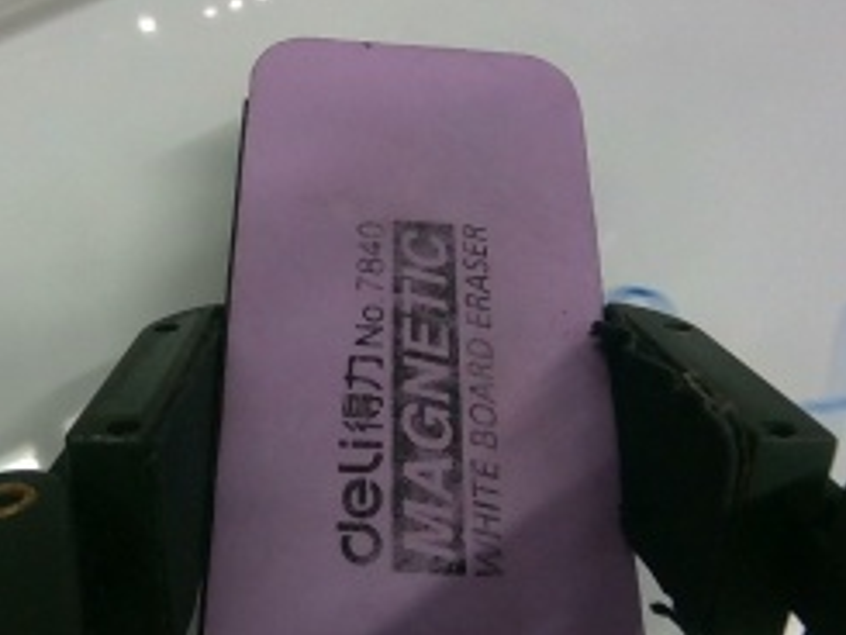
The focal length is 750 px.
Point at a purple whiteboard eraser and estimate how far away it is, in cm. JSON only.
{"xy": [426, 605], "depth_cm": 7.7}
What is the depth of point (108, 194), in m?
0.134
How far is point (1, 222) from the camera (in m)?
0.131
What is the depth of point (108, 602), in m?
0.071
